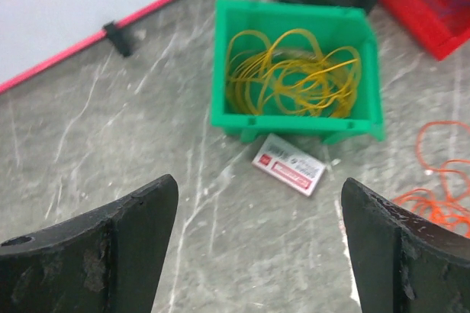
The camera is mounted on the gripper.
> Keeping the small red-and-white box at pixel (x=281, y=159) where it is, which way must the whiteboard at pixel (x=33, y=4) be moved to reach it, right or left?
right
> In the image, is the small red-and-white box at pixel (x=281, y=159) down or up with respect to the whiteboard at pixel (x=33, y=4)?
down
